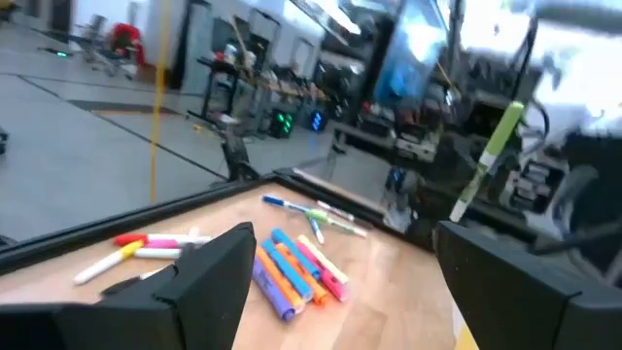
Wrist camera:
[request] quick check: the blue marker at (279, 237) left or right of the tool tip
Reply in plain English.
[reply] The blue marker at (279, 237)? left.
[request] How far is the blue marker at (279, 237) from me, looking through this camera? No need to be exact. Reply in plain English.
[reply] Roughly 51 cm from the viewpoint.
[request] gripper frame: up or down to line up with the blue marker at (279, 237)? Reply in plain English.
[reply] Move the gripper down.
